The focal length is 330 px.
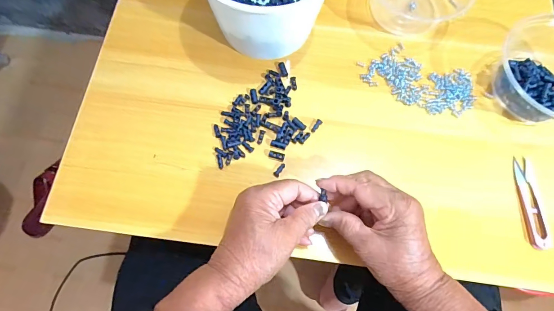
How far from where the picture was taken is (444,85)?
0.418 m

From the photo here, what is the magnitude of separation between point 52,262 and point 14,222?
17.0cm

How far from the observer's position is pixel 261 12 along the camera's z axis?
356 mm

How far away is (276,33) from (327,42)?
0.079 m

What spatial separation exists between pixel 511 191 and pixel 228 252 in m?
0.329

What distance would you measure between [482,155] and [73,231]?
863 mm

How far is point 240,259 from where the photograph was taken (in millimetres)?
283

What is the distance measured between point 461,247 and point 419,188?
0.079 metres

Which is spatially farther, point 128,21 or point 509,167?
point 128,21

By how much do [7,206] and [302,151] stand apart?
2.915 ft

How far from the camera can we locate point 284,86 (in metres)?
0.413

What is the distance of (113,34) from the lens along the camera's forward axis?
1.451 feet

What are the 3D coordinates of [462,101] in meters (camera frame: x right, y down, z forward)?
(0.230, -0.067, 0.411)

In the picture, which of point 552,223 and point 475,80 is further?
point 475,80

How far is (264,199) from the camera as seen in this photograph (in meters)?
0.305

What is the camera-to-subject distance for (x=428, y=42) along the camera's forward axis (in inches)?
17.35

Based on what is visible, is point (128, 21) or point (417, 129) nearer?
point (417, 129)

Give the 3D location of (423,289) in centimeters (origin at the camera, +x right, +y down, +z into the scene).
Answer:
(12.5, 11.4, 28.2)

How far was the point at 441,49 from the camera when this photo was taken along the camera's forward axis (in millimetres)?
439

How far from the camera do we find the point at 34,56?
3.379 feet

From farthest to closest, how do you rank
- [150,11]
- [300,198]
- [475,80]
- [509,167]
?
[150,11] → [475,80] → [509,167] → [300,198]

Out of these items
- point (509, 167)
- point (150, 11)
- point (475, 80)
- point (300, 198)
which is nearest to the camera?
point (300, 198)

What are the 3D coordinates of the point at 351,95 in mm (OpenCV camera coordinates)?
(94, -76, 416)
